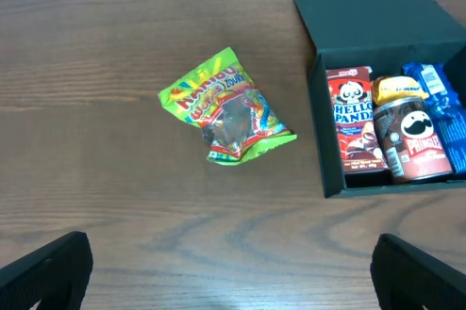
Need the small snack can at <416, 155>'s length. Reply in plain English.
The actual length of the small snack can at <416, 155> is close to 10.1 cm.
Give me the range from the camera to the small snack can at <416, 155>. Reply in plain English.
From the viewpoint of this photo, the small snack can at <416, 155> is 36.2 cm away.
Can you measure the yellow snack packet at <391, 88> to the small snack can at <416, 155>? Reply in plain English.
The distance of the yellow snack packet at <391, 88> from the small snack can at <416, 155> is about 9.5 cm.
